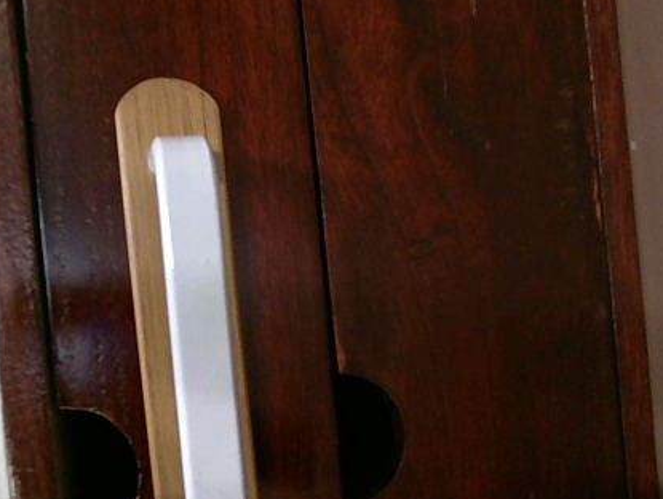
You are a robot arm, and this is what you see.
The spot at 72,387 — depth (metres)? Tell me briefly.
The distance between the lens and the spot at 72,387 is 0.163 metres.
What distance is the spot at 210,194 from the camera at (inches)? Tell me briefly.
The depth of the spot at 210,194 is 5.8 inches.
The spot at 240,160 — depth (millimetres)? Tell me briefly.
In camera coordinates, the spot at 240,160 has a depth of 180 millimetres.
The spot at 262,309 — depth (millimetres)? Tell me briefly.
The spot at 262,309 lies at roughly 178 millimetres from the camera.
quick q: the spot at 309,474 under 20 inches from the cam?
yep
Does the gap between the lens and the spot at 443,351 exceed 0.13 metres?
yep
